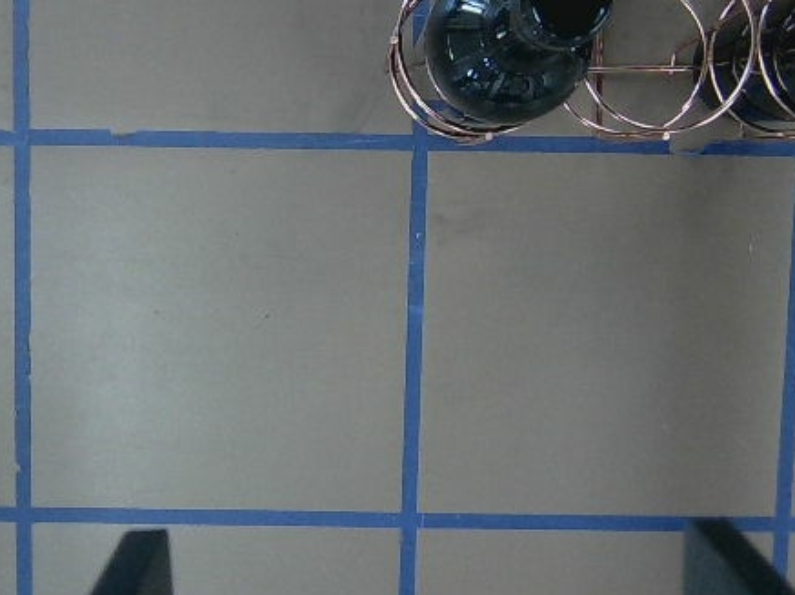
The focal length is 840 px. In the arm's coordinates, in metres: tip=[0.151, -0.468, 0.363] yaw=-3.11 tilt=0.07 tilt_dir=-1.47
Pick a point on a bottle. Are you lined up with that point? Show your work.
Bottle: pixel (510, 68)
Where the gripper would land: (383, 315)
Error right in the picture ≈ 0.049 m
Error up in the picture ≈ 0.121 m
Picture right, in the arm's axes = (cos(yaw), sin(yaw)) = (cos(-3.11), sin(-3.11)) = (-1.000, -0.032)
Picture up, in the arm's axes = (-sin(yaw), cos(yaw)) = (0.032, -1.000)
Move = error right × picture right + error up × picture up = 0.049 × (-1.000, -0.032) + 0.121 × (0.032, -1.000) = (-0.045, -0.123) m
New position = tip + move = (0.151, -0.468) + (-0.045, -0.123) = (0.106, -0.591) m
Length of the move = √((-0.045)² + (-0.123)²) = 0.131 m
Lined up (within 0.02 m)? 0.131 ≥ 0.02, so no
